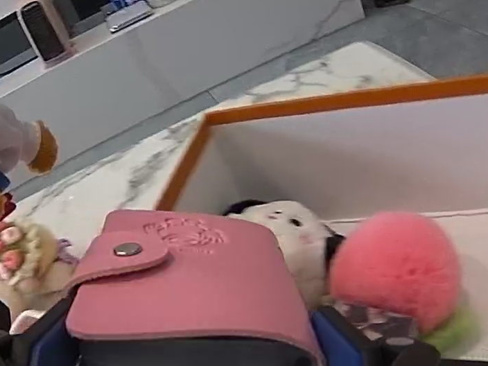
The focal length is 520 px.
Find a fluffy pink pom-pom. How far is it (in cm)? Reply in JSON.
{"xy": [398, 265], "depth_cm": 27.2}
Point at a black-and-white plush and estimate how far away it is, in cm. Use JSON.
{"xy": [306, 240], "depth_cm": 33.2}
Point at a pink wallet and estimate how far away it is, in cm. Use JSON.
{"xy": [186, 309], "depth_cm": 12.2}
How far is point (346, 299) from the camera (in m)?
0.29
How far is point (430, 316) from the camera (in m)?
0.26
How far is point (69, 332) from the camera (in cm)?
11.7
